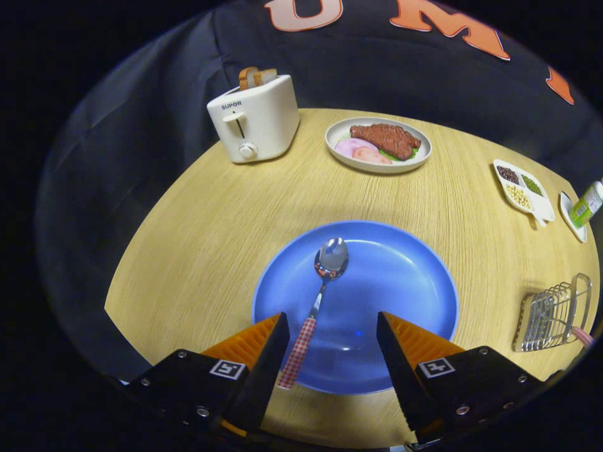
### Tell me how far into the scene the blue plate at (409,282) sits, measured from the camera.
19.0 centimetres.

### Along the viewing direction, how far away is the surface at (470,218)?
22.9 centimetres.

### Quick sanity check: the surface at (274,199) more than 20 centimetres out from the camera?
Yep.

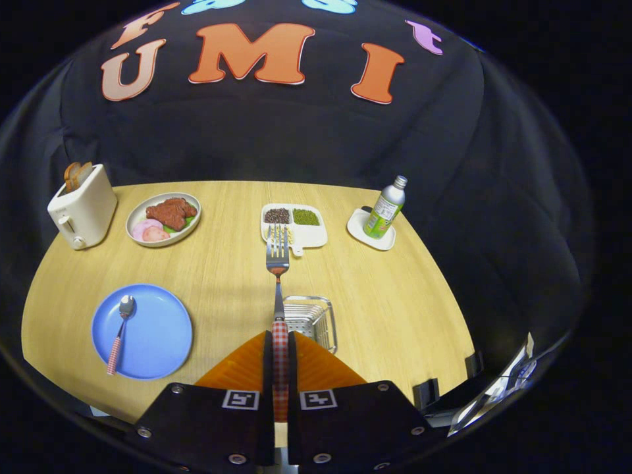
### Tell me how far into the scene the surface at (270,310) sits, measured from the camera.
35.5 centimetres.

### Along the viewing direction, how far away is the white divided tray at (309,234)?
51.1 centimetres.

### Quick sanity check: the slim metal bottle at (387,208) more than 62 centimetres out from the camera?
Nope.

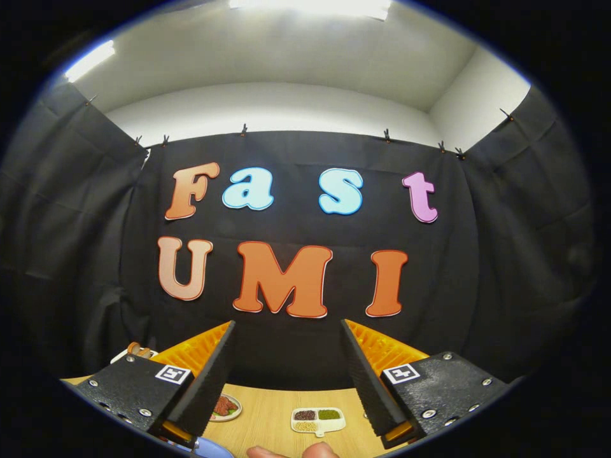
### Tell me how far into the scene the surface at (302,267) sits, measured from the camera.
77.9 centimetres.

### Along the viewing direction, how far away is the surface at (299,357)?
66.8 centimetres.

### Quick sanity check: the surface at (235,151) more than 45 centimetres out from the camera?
Yep.

